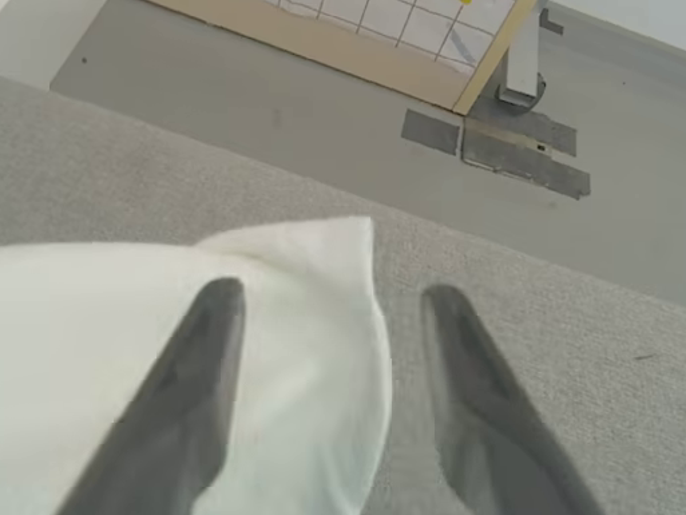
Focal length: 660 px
Question: what depth is pixel [98, 210] at
Report lengths in meters. Just the number.
Answer: 0.262

Question: How far does pixel [165, 226] lie from the point of view of this shot? Report lengths in meters. Just the number.
Answer: 0.267

Question: What's the distance to pixel [611, 94] from the camera position? Report lengths in meters. Just the number.
Answer: 0.941

Question: Can you measure pixel [302, 36] to pixel [361, 122]? Report lengths in meters. Just the number.
Answer: 0.126

Question: Estimate the distance that separates pixel [98, 210] and pixel [219, 179]. Report lengths in meters. Just the number.
Answer: 0.056

Question: Camera distance of pixel [302, 36]? Report lengths in meters. Just the number.
Answer: 0.787

Question: Tell me if pixel [361, 122] is nearer to the camera than 2 m.
Answer: Yep.

